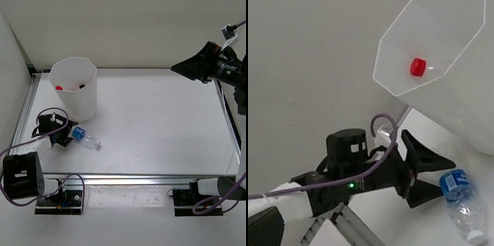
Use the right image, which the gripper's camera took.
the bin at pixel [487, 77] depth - 21.9 inches
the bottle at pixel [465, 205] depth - 28.8 inches
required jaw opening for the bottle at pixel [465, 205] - 2.9 inches
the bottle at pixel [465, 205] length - 6.0 inches
